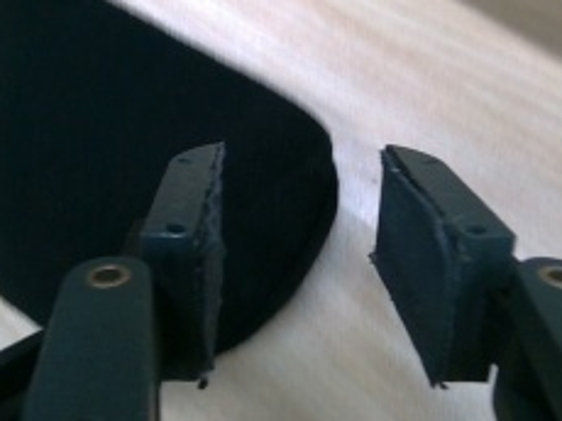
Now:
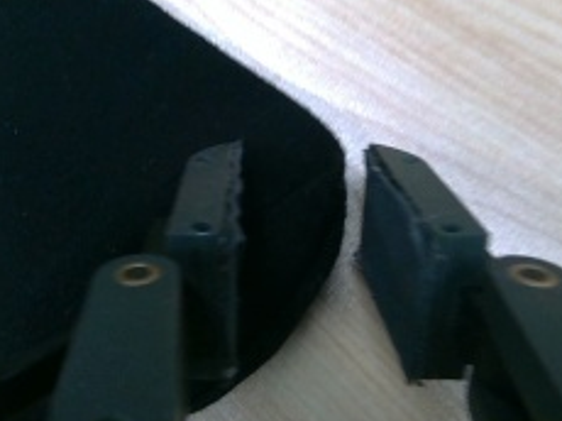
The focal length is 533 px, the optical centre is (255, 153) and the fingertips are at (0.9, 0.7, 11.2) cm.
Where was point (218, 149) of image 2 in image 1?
[199, 150]
